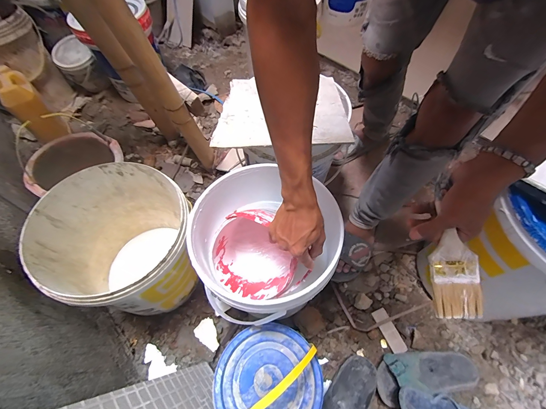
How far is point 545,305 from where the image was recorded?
0.593 metres

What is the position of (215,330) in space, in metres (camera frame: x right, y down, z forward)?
(-0.160, 0.347, 0.719)

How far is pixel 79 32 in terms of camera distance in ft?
3.161

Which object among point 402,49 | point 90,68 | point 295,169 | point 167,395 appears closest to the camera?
point 295,169

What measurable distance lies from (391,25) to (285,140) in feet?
1.218

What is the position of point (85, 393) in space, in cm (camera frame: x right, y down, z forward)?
(-32.6, 32.8, 45.4)

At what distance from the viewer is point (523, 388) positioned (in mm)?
635

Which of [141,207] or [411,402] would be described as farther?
[141,207]

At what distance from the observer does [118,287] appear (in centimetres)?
76.5

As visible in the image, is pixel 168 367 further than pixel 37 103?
No

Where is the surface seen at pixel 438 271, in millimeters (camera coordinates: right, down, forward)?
(238, 97, 376)

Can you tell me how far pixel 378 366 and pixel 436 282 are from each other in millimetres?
417

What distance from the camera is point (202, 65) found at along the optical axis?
1361 mm

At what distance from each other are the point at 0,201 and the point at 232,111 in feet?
2.017

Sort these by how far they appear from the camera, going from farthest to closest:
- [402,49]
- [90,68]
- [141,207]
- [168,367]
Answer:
[90,68] > [141,207] > [168,367] > [402,49]

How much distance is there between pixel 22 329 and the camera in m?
0.424

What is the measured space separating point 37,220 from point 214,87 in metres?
0.972

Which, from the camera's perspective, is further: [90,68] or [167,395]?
[90,68]

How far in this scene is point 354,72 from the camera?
1.283m

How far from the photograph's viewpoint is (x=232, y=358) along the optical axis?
1.695ft

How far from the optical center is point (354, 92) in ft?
4.282

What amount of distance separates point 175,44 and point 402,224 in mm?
1503

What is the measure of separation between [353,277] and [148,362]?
1.984 feet
